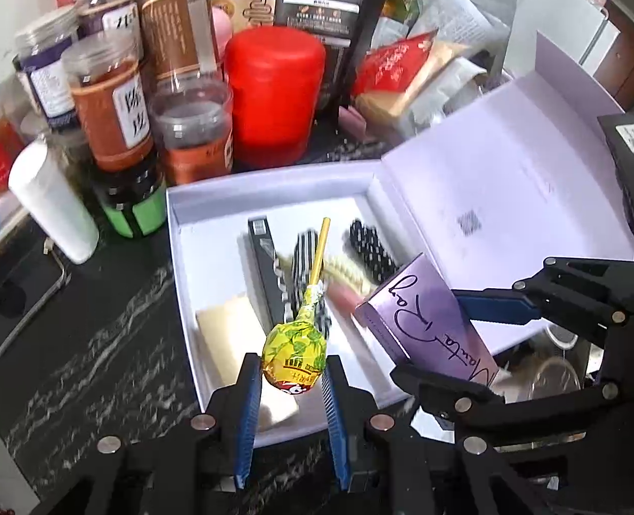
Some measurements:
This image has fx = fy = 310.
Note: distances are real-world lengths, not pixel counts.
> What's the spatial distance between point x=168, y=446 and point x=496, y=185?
That's roughly 29.6 centimetres.
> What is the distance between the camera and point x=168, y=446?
About 6.0 centimetres from the camera.
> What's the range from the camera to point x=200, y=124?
Somewhere near 24.2 centimetres.
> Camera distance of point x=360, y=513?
Roughly 20.3 centimetres from the viewpoint.
